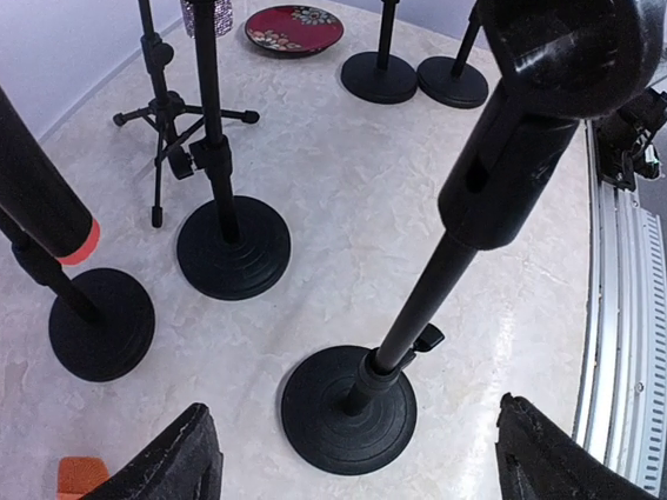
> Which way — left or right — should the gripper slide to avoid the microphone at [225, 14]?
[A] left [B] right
[B]
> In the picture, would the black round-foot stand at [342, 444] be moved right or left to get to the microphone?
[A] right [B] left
[B]
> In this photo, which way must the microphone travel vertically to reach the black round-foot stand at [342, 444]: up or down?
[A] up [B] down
[B]
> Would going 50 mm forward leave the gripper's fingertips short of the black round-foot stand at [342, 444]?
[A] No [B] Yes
[B]
